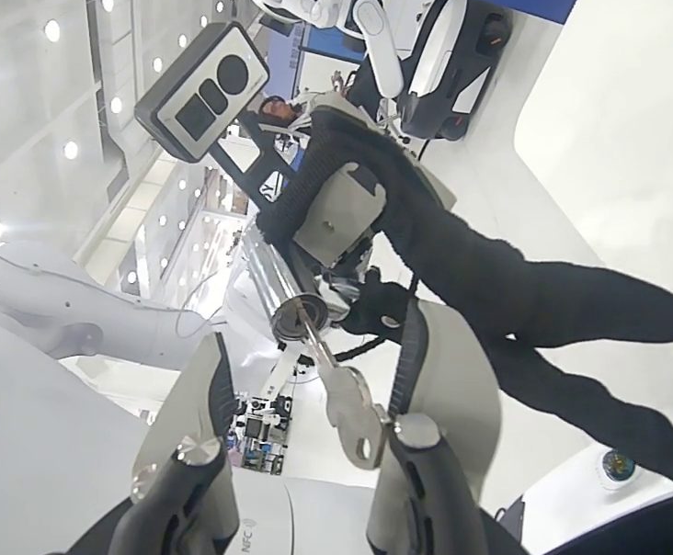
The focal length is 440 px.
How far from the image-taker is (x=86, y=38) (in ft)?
14.740

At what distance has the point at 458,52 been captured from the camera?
1.965 metres

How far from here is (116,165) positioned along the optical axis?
17.680ft

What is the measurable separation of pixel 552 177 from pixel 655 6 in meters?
0.166

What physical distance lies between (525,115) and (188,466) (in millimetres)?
641

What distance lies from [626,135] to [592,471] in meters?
0.531

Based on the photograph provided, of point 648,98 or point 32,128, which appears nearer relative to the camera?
point 648,98

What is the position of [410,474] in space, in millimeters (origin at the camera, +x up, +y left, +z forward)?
(-36, -14, 79)

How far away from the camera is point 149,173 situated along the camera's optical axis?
5.836 m

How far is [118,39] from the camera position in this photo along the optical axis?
4.901m

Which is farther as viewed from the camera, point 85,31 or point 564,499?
point 85,31

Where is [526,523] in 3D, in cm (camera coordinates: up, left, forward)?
(-44.5, -35.5, 79.0)

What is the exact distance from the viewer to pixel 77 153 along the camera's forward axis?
468.9cm

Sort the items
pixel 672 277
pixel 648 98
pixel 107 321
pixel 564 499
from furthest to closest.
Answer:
pixel 564 499 → pixel 107 321 → pixel 648 98 → pixel 672 277

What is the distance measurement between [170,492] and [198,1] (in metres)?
7.158

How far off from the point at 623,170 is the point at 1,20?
4.701 meters

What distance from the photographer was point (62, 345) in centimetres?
49.3

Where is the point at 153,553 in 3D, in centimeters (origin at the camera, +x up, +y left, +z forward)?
(-4.3, 2.8, 6.1)

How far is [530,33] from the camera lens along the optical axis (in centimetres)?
192.8

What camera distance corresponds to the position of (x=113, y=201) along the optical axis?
534.1 centimetres

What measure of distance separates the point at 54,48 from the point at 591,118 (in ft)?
16.588

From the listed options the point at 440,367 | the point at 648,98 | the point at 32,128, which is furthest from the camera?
the point at 32,128

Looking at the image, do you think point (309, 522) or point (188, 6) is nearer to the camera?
point (309, 522)
